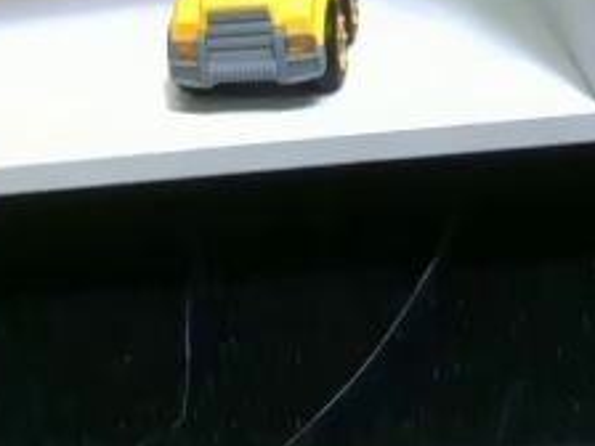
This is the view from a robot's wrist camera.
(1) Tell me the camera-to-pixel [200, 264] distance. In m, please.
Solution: 0.40 meters.
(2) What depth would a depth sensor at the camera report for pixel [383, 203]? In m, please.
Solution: 0.42 meters.
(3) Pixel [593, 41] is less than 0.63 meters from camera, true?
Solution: Yes.
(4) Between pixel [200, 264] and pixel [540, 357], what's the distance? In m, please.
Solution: 0.16 meters.
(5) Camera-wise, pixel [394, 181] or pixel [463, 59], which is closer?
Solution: Pixel [463, 59].
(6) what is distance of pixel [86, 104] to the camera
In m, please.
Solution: 0.33 meters.
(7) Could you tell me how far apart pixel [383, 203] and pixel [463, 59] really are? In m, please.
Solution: 0.11 meters.
